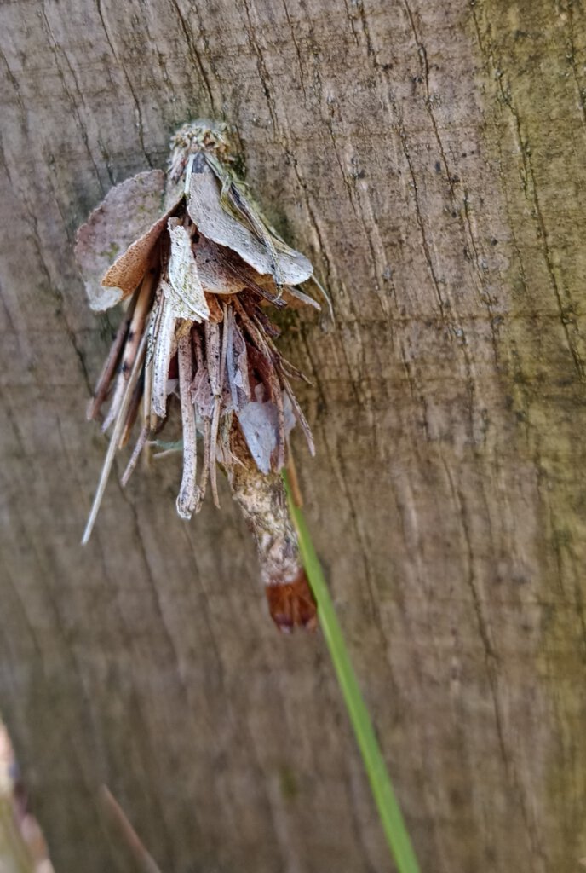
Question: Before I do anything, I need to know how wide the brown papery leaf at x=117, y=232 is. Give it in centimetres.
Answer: about 0.6 cm

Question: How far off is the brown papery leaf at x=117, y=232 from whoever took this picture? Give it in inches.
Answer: about 3.7 in

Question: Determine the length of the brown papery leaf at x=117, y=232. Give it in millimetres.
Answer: about 13 mm

